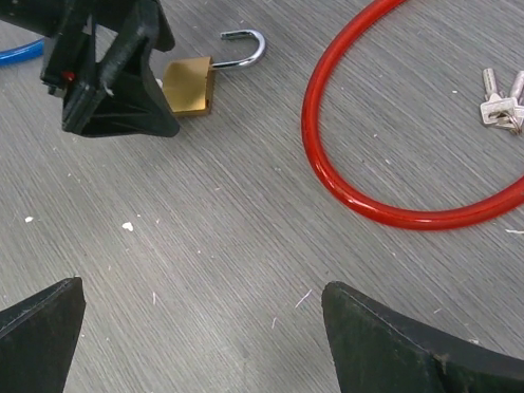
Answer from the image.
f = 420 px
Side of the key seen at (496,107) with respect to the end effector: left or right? Should be right.
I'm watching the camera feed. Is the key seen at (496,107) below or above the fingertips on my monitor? In the image, the key seen at (496,107) is above the fingertips.
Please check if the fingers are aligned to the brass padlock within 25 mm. nope
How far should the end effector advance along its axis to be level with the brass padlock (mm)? About 234 mm along the axis.
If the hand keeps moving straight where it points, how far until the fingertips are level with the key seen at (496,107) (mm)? Roughly 154 mm.
